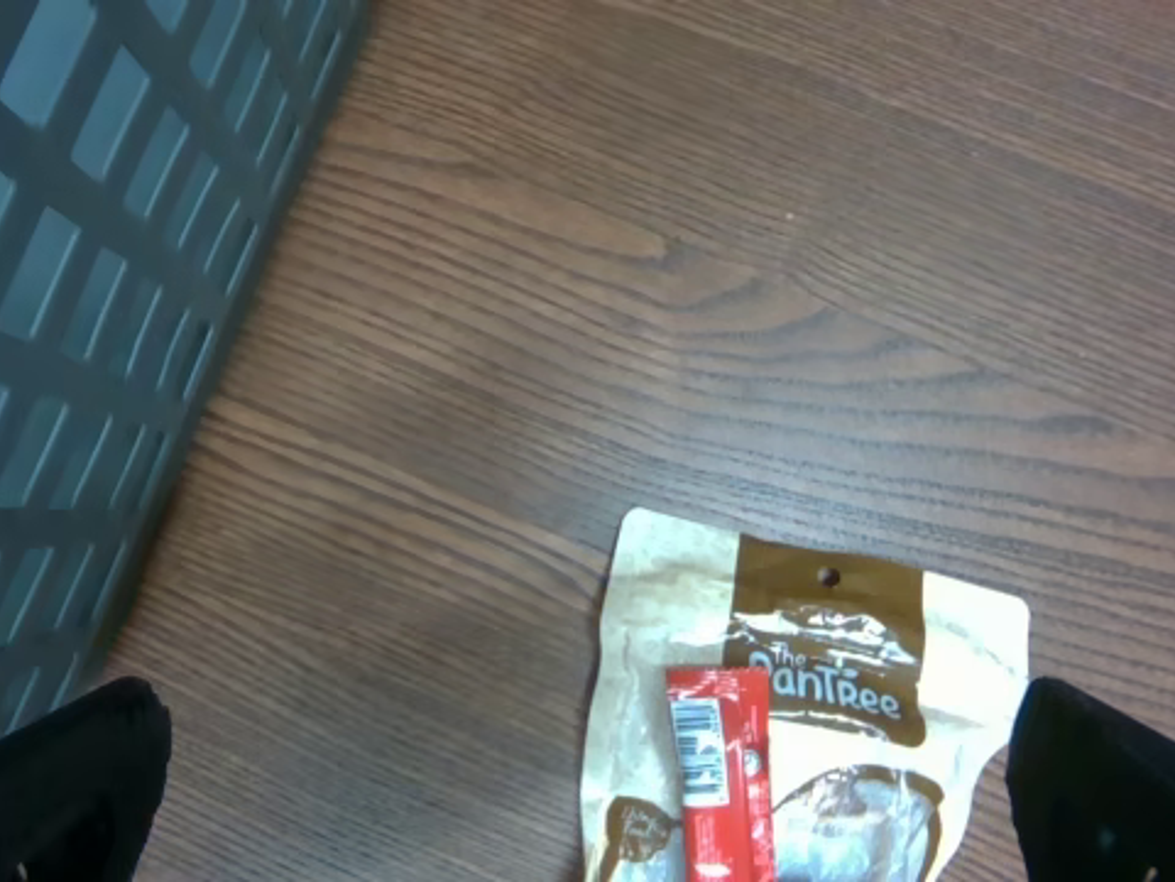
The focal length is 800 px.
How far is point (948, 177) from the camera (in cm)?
31.8
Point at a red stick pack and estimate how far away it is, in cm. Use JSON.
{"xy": [716, 697], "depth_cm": 26.0}
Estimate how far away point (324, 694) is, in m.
0.29
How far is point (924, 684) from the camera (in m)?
0.28
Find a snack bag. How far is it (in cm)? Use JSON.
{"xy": [892, 648], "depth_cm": 27.7}
